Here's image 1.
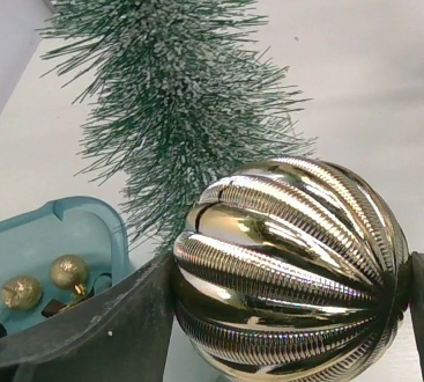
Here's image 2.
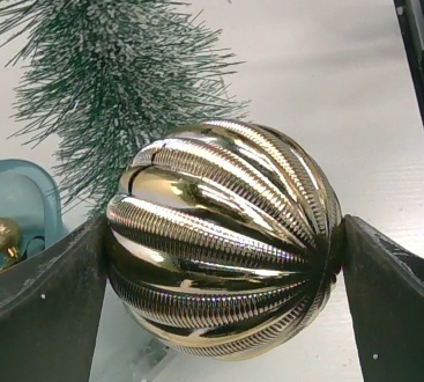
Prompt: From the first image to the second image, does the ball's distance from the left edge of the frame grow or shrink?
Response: shrink

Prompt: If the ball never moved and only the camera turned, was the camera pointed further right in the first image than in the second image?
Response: no

